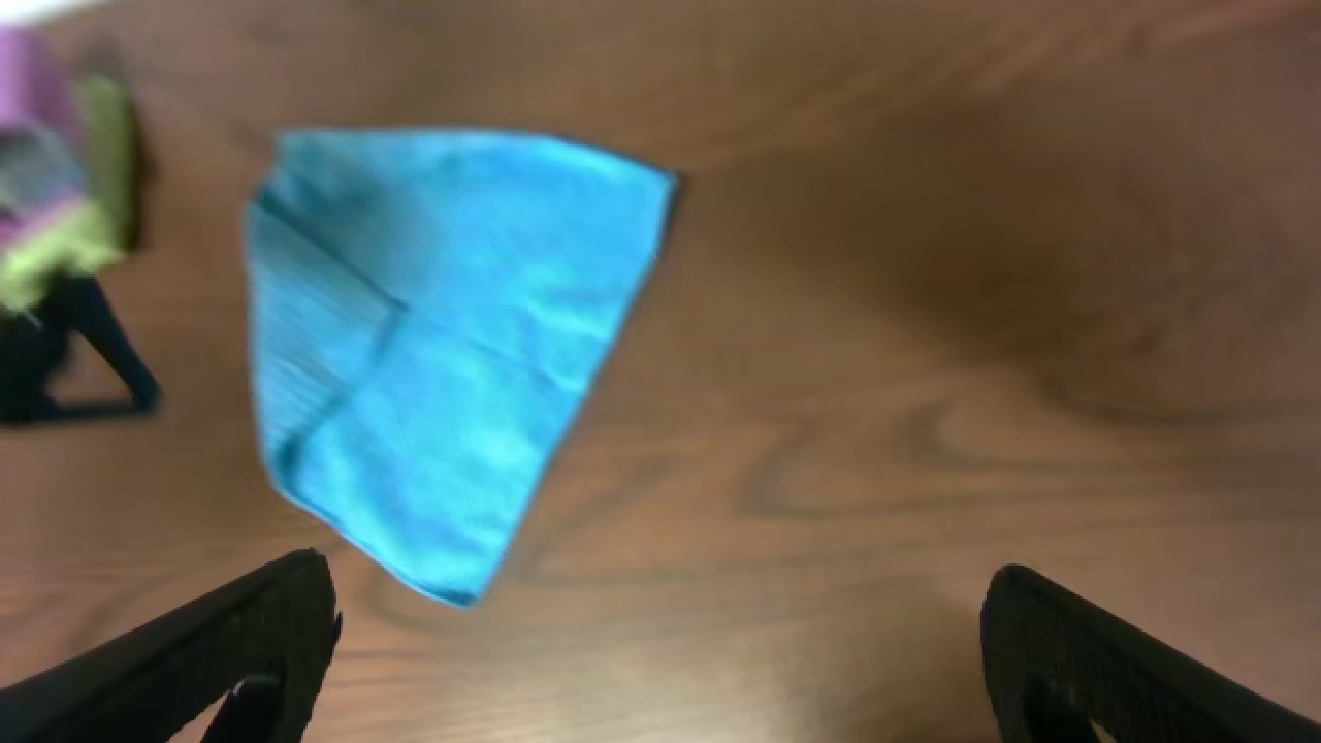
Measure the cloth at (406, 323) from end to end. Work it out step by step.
Physical span ≈ 27.9 cm
Endpoints: (312, 512), (500, 135)
Apparent span = √((500 - 312)² + (512 - 135)²) = 421 px
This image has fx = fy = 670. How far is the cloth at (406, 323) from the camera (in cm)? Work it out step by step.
Depth = focal length × physical span / apparent span = 670 × 27.9 / 421 = 44.4 cm
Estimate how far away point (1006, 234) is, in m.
0.388
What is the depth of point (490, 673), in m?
0.377
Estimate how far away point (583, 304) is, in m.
0.424
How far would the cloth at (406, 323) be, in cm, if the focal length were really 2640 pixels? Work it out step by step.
Depth = focal length × physical span / apparent span = 2640 × 27.9 / 421 = 175.0 cm
